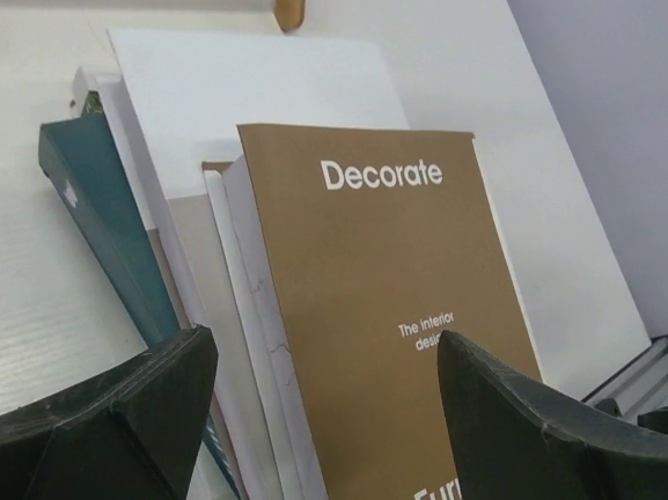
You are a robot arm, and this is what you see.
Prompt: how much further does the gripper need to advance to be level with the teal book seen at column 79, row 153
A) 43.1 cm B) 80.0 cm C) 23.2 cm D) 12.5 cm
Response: D)

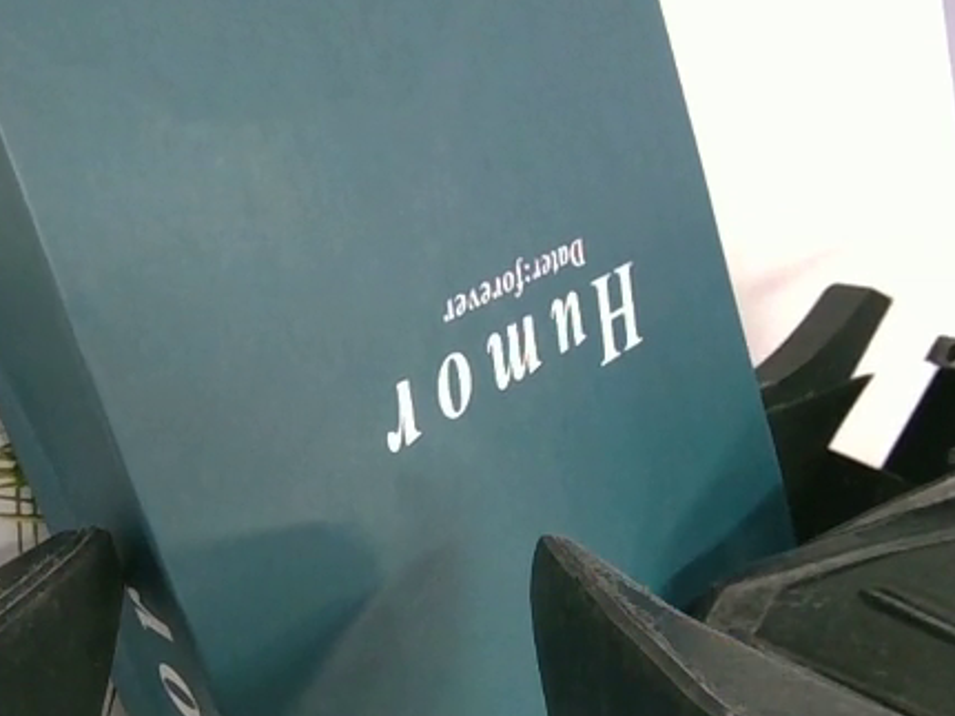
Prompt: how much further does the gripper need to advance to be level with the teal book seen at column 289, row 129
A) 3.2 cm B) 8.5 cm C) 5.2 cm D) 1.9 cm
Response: C)

